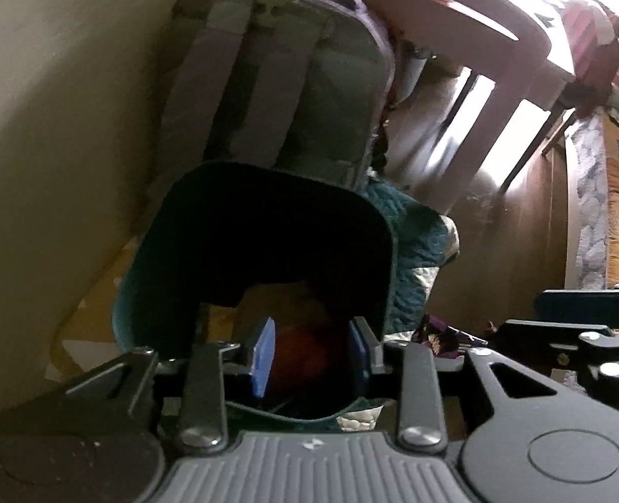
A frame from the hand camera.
Question: Tell which is farther away: the spot at [283, 74] or the spot at [188, 149].
Answer: the spot at [188, 149]

Question: Tell which is farther away: the spot at [57, 93] or the spot at [528, 197].
Answer: the spot at [528, 197]

Question: Tell which is farther away: the spot at [373, 72] or the spot at [354, 425].
Answer: the spot at [354, 425]

Question: Could you estimate how far the spot at [291, 90] is from the camera in millimeters?
Answer: 393 mm

Question: How far is it from the spot at [373, 72] over to the spot at [283, 74] in millimeters?
Answer: 101 mm

